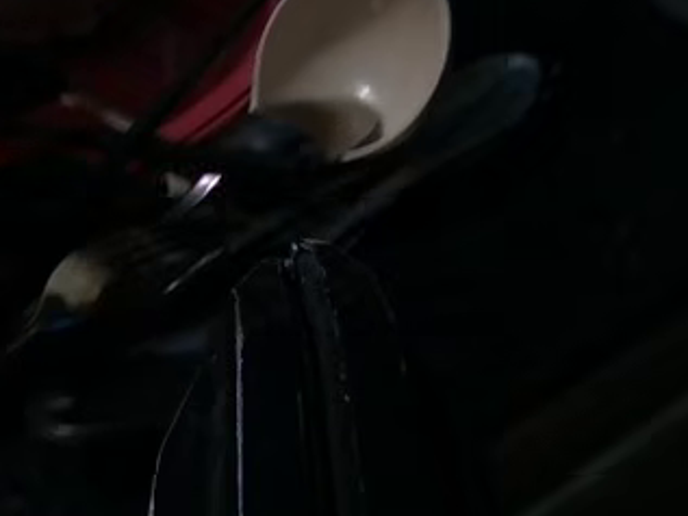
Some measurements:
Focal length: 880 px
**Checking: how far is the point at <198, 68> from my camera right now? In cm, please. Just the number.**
31.5

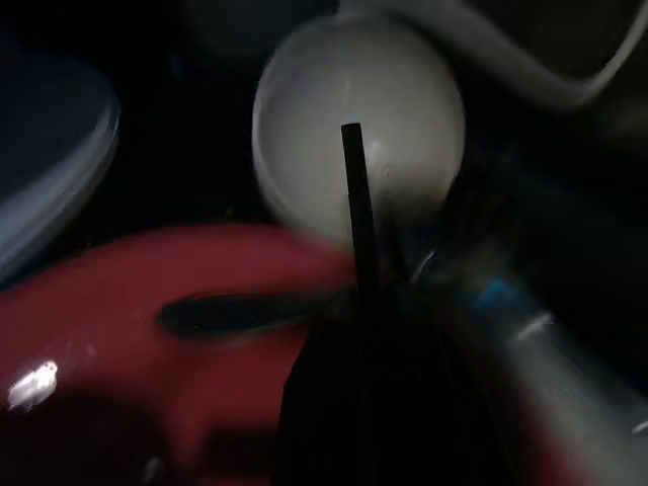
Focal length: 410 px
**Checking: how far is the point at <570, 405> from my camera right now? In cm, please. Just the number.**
11.0

